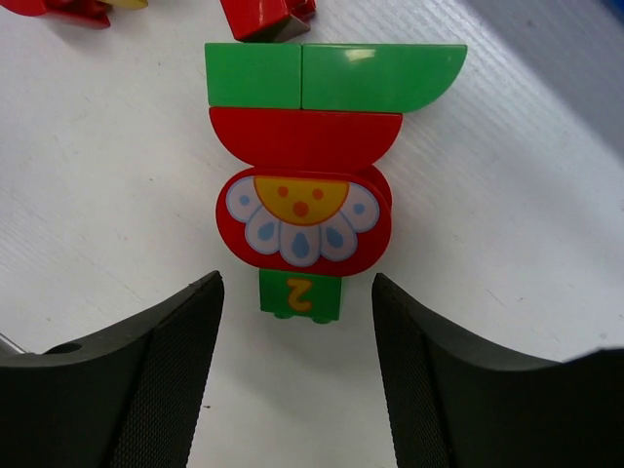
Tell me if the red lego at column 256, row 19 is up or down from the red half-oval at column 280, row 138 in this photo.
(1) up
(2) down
(1) up
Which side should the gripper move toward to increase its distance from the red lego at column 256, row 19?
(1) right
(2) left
(1) right
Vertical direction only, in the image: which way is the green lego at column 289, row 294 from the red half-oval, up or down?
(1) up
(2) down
(2) down
